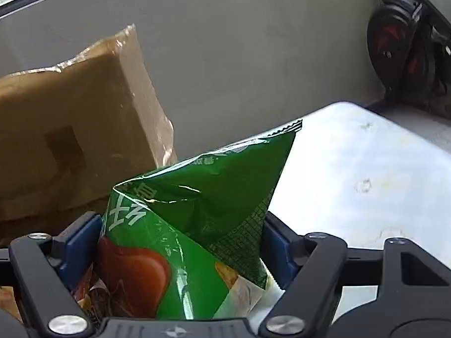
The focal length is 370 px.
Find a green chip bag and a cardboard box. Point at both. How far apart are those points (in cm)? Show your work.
Green chip bag: at (179, 242), depth ≈ 11.1 cm
Cardboard box: at (31, 150), depth ≈ 32.2 cm
Gap in the image plane ≈ 13.5 cm
Depth gap = 32.2 - 11.1 = 21.1 cm
Distance = √(gap in the image plane² + depth gap²) = √(13.5² + 21.1²) = 25.0 cm
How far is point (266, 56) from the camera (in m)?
1.73
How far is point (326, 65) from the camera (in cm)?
178.7
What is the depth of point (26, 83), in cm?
30.4
